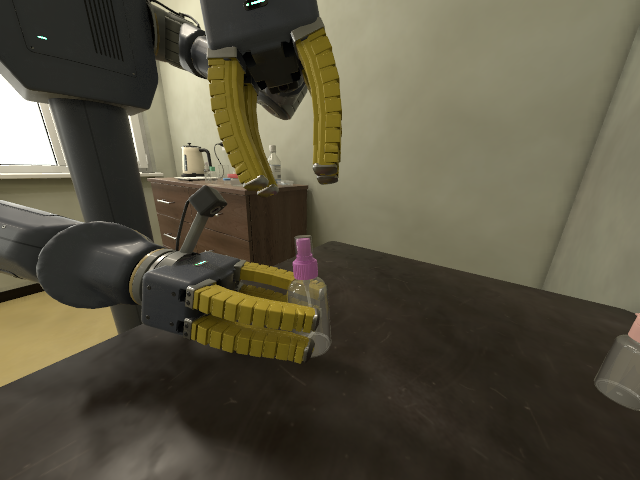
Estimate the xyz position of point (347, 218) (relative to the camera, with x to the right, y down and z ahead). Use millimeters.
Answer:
(152, -118, 1255)

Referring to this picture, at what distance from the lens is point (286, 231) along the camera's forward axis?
1278 millimetres

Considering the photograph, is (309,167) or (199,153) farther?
(199,153)

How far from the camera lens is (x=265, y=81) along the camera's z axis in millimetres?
210

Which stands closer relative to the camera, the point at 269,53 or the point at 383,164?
the point at 269,53

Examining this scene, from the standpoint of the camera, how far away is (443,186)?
0.953 meters

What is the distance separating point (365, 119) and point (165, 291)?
112.4 centimetres

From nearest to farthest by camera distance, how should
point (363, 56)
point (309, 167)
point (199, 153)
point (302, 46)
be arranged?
point (302, 46) → point (363, 56) → point (309, 167) → point (199, 153)

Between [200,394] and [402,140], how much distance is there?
3.569ft

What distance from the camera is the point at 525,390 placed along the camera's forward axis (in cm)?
23.9

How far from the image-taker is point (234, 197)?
41.76 inches

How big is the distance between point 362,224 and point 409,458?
107.3cm

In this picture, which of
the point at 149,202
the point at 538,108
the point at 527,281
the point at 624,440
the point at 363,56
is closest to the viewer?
the point at 624,440

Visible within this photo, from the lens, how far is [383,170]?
1.080m

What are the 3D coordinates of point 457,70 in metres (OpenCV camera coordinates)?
(0.507, -0.625, 0.839)

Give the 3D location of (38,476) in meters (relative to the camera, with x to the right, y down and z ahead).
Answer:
(-0.203, 0.170, 0.164)

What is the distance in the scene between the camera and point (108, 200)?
62.2 centimetres

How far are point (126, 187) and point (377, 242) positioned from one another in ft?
3.340

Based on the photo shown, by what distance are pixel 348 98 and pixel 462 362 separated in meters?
1.167

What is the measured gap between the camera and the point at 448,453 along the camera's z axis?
18.4 centimetres

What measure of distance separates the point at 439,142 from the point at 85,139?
3.732ft

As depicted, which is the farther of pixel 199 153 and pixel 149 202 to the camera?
pixel 149 202

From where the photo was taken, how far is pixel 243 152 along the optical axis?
0.585ft
